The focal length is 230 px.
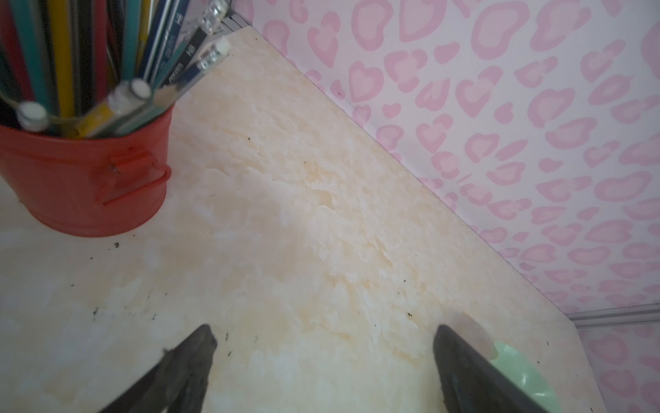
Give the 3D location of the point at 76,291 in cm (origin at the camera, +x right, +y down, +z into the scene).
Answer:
(-17.6, 5.7, 16.5)

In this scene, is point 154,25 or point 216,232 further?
point 216,232

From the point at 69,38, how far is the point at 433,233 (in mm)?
508

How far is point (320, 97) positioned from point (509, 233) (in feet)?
1.862

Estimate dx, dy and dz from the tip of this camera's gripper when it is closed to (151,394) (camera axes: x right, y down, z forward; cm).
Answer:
(-4.6, -0.3, -3.1)

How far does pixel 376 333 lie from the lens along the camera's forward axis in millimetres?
287

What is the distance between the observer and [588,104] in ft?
1.263

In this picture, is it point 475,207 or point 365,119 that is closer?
point 365,119

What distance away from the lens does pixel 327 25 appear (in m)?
0.422

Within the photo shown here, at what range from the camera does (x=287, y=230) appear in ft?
0.930

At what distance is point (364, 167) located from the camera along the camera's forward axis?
43.1 centimetres

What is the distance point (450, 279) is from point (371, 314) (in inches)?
8.49

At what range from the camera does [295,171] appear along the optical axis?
0.332 meters

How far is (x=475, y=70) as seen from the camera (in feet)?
1.313

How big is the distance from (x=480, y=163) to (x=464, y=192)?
7.8 cm

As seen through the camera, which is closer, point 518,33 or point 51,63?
point 51,63

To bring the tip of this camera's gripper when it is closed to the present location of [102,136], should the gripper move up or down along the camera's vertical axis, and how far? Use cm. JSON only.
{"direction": "up", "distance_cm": 8.2}

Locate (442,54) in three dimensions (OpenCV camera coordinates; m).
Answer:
(0.208, -0.244, 0.399)

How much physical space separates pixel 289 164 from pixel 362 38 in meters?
0.271

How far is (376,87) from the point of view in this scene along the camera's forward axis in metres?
0.466

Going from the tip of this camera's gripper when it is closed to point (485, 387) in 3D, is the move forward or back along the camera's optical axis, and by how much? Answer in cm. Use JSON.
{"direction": "back", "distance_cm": 2.9}

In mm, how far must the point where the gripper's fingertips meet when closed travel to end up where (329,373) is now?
180

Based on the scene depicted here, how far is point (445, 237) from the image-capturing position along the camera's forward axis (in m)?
0.482

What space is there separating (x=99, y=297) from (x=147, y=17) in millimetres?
182

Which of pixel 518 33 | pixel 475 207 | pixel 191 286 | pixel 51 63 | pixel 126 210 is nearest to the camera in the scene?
pixel 51 63

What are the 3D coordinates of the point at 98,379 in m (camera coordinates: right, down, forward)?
(-0.149, 0.108, 0.154)

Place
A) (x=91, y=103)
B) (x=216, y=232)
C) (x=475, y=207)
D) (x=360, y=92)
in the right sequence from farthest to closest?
(x=475, y=207)
(x=360, y=92)
(x=216, y=232)
(x=91, y=103)
